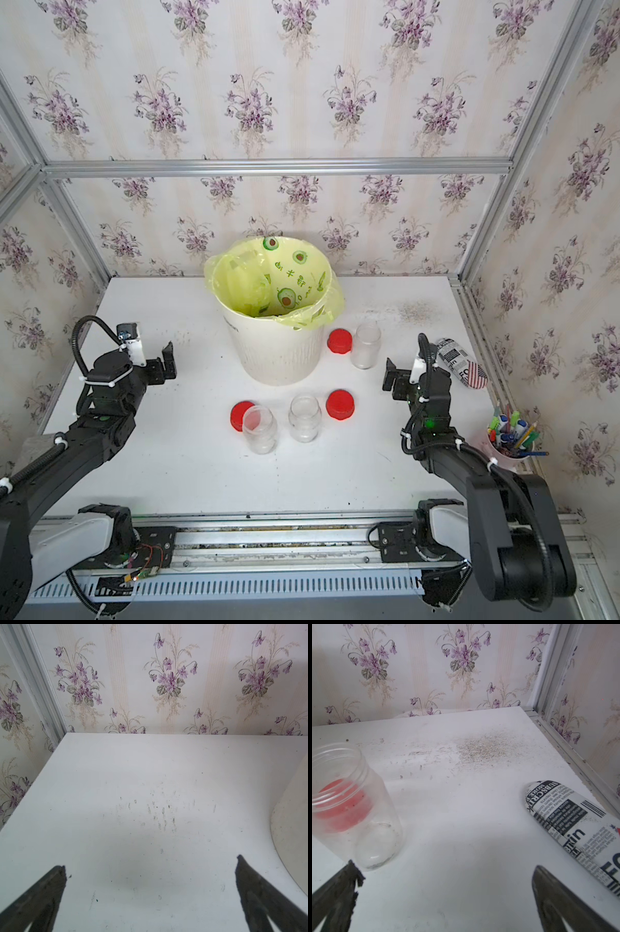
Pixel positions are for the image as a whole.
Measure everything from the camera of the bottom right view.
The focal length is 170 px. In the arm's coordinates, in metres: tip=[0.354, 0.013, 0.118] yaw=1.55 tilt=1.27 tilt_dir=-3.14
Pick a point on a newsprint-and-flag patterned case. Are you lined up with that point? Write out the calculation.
Newsprint-and-flag patterned case: pixel (594, 831)
Where the gripper would land if lowered straight down: (450, 917)
Offset right in the picture ≈ 0.157 m
Offset up in the picture ≈ 0.063 m
Picture right, in the arm's axes = (cos(yaw), sin(yaw)) = (cos(1.55), sin(1.55)) = (0.021, 1.000)
Picture up, in the arm's axes = (-sin(yaw), cos(yaw)) = (-1.000, 0.021)
Move = offset right × picture right + offset up × picture up = 0.157 × (0.021, 1.000) + 0.063 × (-1.000, 0.021) = (-0.060, 0.158) m
Goal = tip + move = (0.354, 0.013) + (-0.060, 0.158) = (0.294, 0.171) m
Distance to move = √((-0.060)² + 0.158²) = 0.169 m
Lined up (within 0.02 m)? 0.169 ≥ 0.02, so no
